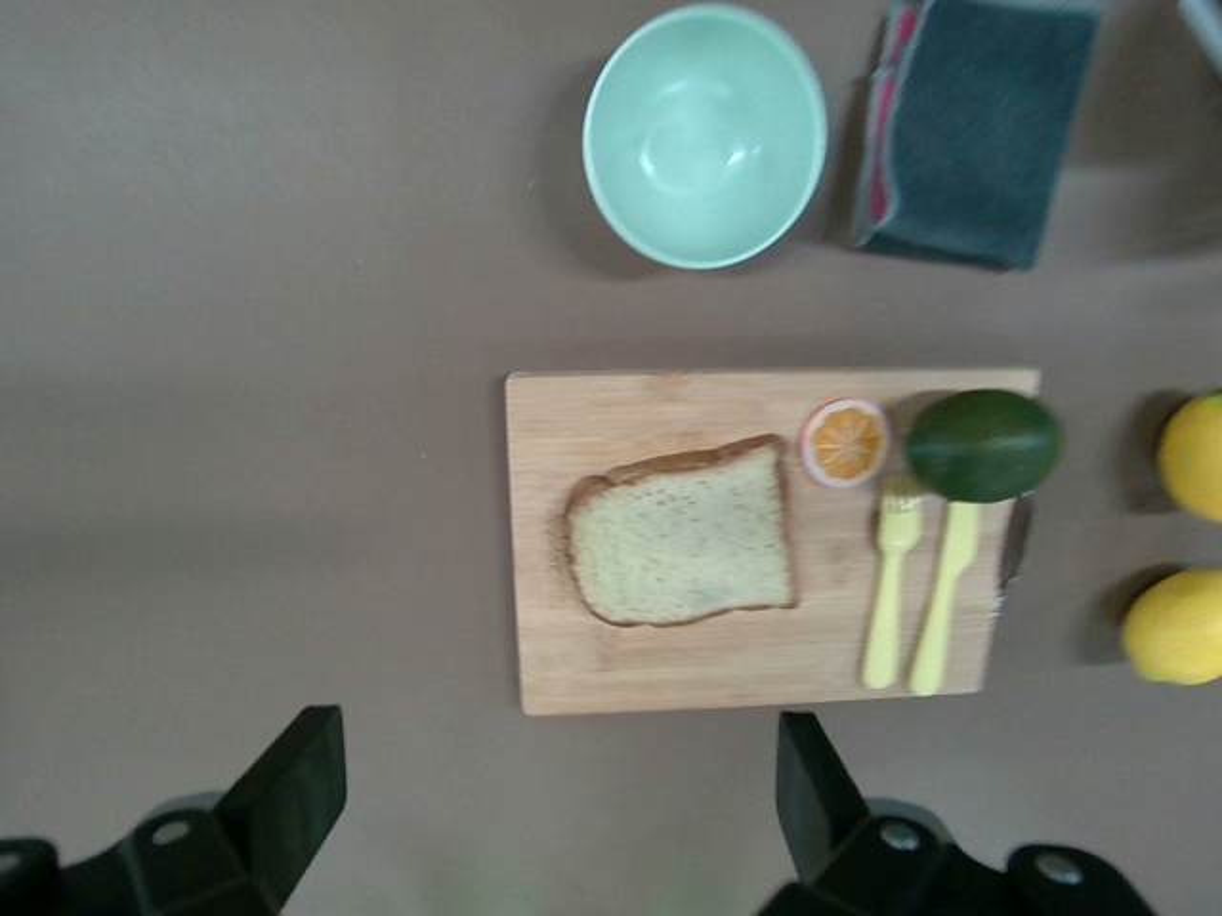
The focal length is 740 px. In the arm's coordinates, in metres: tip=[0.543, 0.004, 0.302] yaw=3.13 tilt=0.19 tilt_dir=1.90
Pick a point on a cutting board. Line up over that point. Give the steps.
Cutting board: pixel (575, 424)
Where the gripper would land: (560, 419)
Gap right in the picture ~ 0.008 m
Gap up in the picture ~ -0.004 m
Picture right, in the arm's axes = (cos(yaw), sin(yaw)) = (cos(3.13), sin(3.13)) = (-1.000, 0.012)
Picture up, in the arm's axes = (-sin(yaw), cos(yaw)) = (-0.012, -1.000)
Move = gap right * picture right + gap up * picture up = 0.008 * (-1.000, 0.012) + (-0.004) * (-0.012, -1.000) = (-0.008, 0.004) m
Goal = tip + move = (0.543, 0.004) + (-0.008, 0.004) = (0.535, 0.008) m
Length of the move = sqrt((-0.008)**2 + 0.004**2) = 0.009 m
Lined up to begin with (within 0.02 m)? 0.009 < 0.02, so yes
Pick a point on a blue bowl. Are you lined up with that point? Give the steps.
Blue bowl: pixel (707, 115)
Where the gripper would land: (560, 419)
Gap right in the picture ~ 0.082 m
Gap up in the picture ~ 0.167 m
Picture right, in the arm's axes = (cos(yaw), sin(yaw)) = (cos(3.13), sin(3.13)) = (-1.000, 0.012)
Picture up, in the arm's axes = (-sin(yaw), cos(yaw)) = (-0.012, -1.000)
Move = gap right * picture right + gap up * picture up = 0.082 * (-1.000, 0.012) + 0.167 * (-0.012, -1.000) = (-0.084, -0.166) m
Goal = tip + move = (0.543, 0.004) + (-0.084, -0.166) = (0.459, -0.162) m
Length of the move = sqrt((-0.084)**2 + (-0.166)**2) = 0.186 m
Lined up (within 0.02 m)? 0.186 >= 0.02, so no
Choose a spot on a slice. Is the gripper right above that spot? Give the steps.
Slice: pixel (676, 539)
Where the gripper would land: (560, 419)
Gap right in the picture ~ 0.071 m
Gap up in the picture ~ -0.080 m
Picture right, in the arm's axes = (cos(yaw), sin(yaw)) = (cos(3.13), sin(3.13)) = (-1.000, 0.012)
Picture up, in the arm's axes = (-sin(yaw), cos(yaw)) = (-0.012, -1.000)
Move = gap right * picture right + gap up * picture up = 0.071 * (-1.000, 0.012) + (-0.080) * (-0.012, -1.000) = (-0.070, 0.081) m
Goal = tip + move = (0.543, 0.004) + (-0.070, 0.081) = (0.473, 0.085) m
Length of the move = sqrt((-0.070)**2 + 0.081**2) = 0.107 m
Lined up (within 0.02 m)? 0.107 >= 0.02, so no
